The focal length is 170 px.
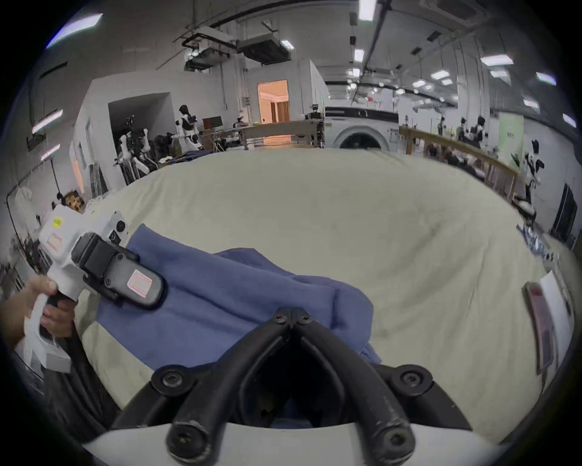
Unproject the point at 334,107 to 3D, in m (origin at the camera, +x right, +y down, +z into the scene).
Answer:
(0.326, -0.932, 1.036)

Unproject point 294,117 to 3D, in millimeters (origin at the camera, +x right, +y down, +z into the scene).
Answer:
(136, -4011, 5154)

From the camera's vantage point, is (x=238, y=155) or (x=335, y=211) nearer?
(x=335, y=211)

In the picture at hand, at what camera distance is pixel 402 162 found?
556 millimetres

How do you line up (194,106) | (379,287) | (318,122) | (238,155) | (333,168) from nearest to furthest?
(379,287) < (333,168) < (238,155) < (318,122) < (194,106)

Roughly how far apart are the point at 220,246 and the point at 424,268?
26.0 cm

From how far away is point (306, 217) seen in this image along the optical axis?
0.262 m

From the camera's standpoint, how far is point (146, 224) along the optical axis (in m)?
0.287

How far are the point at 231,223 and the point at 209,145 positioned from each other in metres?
4.867

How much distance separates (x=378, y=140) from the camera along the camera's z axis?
1.089 metres

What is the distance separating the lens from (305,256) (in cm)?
19.6

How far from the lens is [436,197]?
304 millimetres

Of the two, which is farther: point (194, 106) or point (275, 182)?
point (194, 106)

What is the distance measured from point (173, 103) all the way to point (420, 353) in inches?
226.31

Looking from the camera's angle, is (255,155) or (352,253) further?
(255,155)

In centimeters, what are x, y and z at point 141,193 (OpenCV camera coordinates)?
(-58.1, -15.5, 49.1)

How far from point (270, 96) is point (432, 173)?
6976mm

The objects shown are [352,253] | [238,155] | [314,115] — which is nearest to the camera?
[352,253]

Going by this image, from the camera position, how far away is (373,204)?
28.3cm

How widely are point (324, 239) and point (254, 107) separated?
6.930 metres

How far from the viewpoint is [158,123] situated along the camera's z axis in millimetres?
3407

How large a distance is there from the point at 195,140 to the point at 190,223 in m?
3.926

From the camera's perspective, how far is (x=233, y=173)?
0.505 metres
